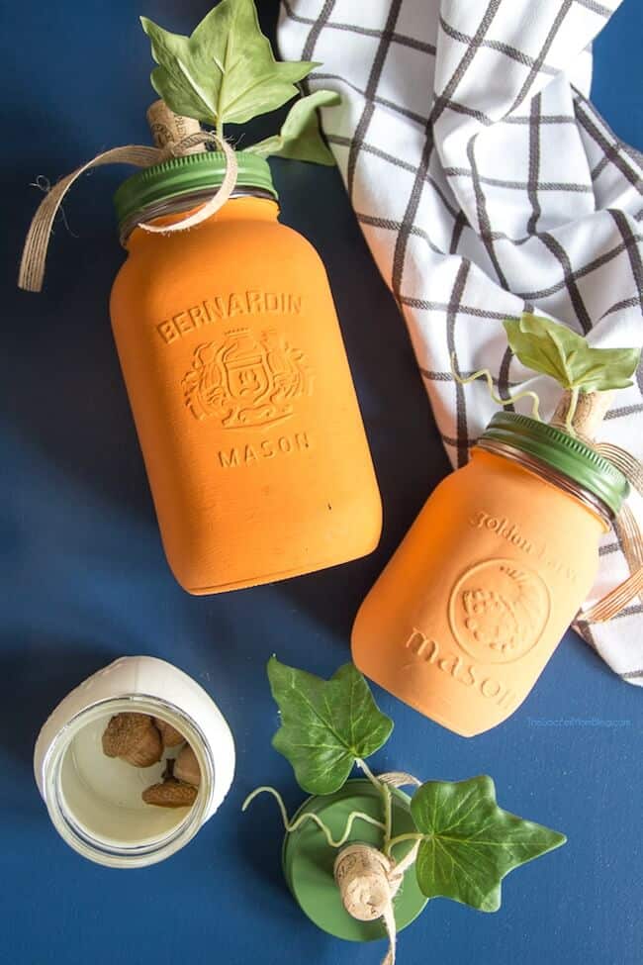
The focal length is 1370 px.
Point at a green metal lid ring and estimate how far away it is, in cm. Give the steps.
Pixel: (187, 180)
Opposite edges: (114, 196), (268, 164)
Span in pixels = √((268 - 114)² + (196 - 164)²) = 157 px
Real span ≈ 6.4 cm
Distance from the camera = focal length × real span / span in pixels = 1370 × 6.4 / 157 = 55.8 cm
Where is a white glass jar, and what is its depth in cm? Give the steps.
Pixel: (119, 785)
Opposite edges: (85, 856), (176, 668)
Span in pixels = √((176 - 85)² + (856 - 668)²) = 209 px
Real span ≈ 9.0 cm
Distance from the camera = focal length × real span / span in pixels = 1370 × 9.0 / 209 = 59.0 cm
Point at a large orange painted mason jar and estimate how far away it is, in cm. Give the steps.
Pixel: (238, 383)
Opposite edges: (182, 157), (286, 576)
Span in pixels = √((286 - 182)² + (576 - 157)²) = 432 px
Real span ≈ 17.8 cm
Distance from the camera = focal length × real span / span in pixels = 1370 × 17.8 / 432 = 56.4 cm
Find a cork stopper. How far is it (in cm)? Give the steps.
Pixel: (365, 881)
Opposite edges: (355, 844), (376, 918)
Span in pixels = √((376 - 355)² + (918 - 844)²) = 77 px
Real span ≈ 3.3 cm
Distance from the camera = focal length × real span / span in pixels = 1370 × 3.3 / 77 = 58.7 cm
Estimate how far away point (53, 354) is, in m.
0.628
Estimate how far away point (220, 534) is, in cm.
56.2
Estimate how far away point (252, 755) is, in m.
0.644
